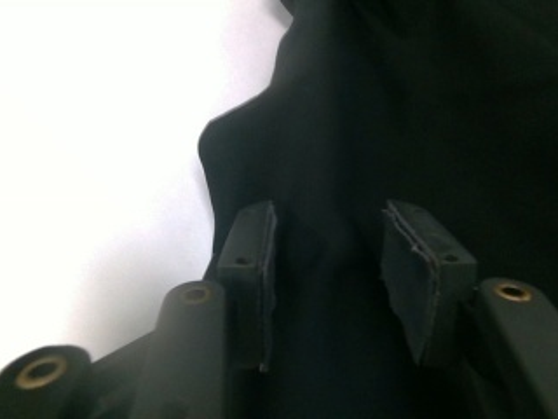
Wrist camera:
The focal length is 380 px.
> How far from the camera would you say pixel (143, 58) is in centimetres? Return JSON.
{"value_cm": 17.1}
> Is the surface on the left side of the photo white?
Yes, the surface on the left is bright white.
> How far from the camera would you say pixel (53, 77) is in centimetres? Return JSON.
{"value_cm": 17.2}
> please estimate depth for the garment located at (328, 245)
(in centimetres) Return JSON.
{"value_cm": 13.1}
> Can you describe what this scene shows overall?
A dark, nearly black piece of fabric is spread over a bright white surface, covering most of the right side of the view. Two dark gripper fingers with padded tips reach in from the bottom, and brass-coloured rings are visible on the gripper's parts.
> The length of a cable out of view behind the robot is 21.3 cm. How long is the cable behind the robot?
The cable behind the robot is 21.3 cm long.
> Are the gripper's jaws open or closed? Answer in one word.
Open
